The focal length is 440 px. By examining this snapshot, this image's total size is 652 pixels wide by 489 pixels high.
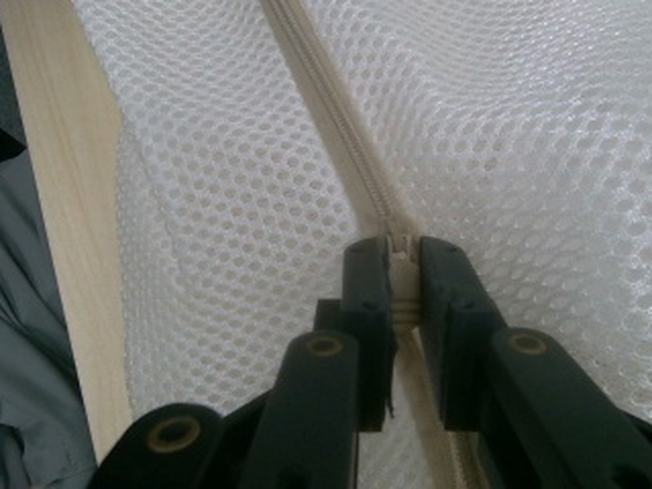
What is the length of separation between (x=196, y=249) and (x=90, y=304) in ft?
0.255

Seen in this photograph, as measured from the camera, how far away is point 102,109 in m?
0.177

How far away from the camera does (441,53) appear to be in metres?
0.117

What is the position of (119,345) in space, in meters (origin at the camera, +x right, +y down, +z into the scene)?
(-0.068, 0.034, 0.153)

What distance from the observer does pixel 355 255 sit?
89 mm

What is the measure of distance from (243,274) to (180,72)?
63 millimetres

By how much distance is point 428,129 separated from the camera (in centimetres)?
10.0

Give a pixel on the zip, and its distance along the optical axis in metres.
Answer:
(337,113), 0.112 metres

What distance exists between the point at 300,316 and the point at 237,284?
0.053ft

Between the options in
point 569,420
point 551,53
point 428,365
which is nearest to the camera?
point 569,420

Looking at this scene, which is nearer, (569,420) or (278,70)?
(569,420)

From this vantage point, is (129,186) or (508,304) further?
(129,186)

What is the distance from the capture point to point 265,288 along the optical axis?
10.0 cm

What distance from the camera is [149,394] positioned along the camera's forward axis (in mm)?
111

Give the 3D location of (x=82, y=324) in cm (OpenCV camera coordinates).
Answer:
(-8.3, 2.8, 15.8)

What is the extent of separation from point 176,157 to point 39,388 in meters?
0.167

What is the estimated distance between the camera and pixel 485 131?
0.315 ft

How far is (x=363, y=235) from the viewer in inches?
3.85
